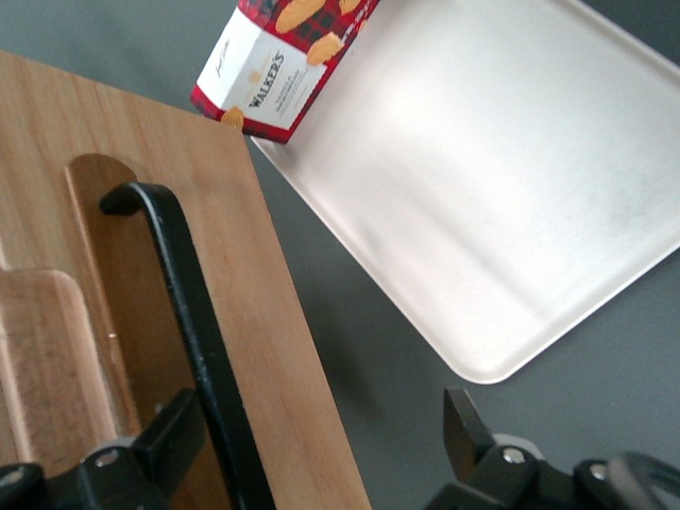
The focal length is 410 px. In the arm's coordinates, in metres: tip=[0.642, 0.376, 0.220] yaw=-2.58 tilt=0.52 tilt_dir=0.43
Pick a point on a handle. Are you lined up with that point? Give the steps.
Handle: at (202, 351)
Going straight down, the gripper lands at: (467, 299)
Gap right in the image ≈ -0.031 m
Gap up in the image ≈ 0.021 m, ignoring height (the point only appears below the landing spot because of the viewpoint)
Image right, in the arm's axes = (cos(yaw), sin(yaw)) = (cos(-2.58), sin(-2.58)) = (-0.846, -0.533)
Image up, in the arm's axes = (-sin(yaw), cos(yaw)) = (0.533, -0.846)
Move = gap right × image right + gap up × image up = -0.031 × (-0.846, -0.533) + 0.021 × (0.533, -0.846) = (0.037, -0.001) m
Goal = tip + move = (0.642, 0.376) + (0.037, -0.001) = (0.679, 0.375) m
Length of the move = √(0.037² + (-0.001)²) = 0.037 m
Lined up (within 0.02 m)? 0.037 ≥ 0.02, so no
